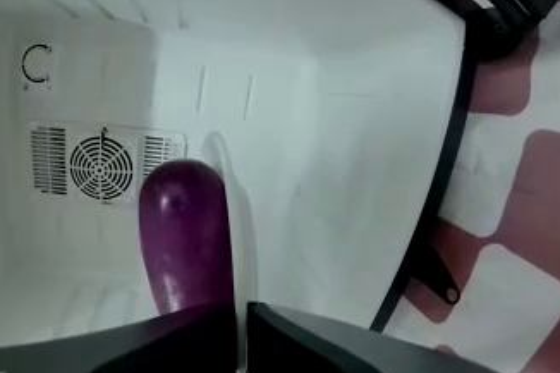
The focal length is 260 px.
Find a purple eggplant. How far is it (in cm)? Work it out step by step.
Location: (181, 232)
Edge pixels: (139, 240), (230, 230)
Span in pixels = sqrt((230 - 139)**2 + (240 - 230)**2) = 92 px
Physical span ~ 4.3 cm
Distance from the camera = focal length * physical span / span in pixels = 260 * 4.3 / 92 = 12.2 cm
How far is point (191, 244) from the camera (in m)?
0.11
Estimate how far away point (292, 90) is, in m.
0.32
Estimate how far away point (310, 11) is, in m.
0.18
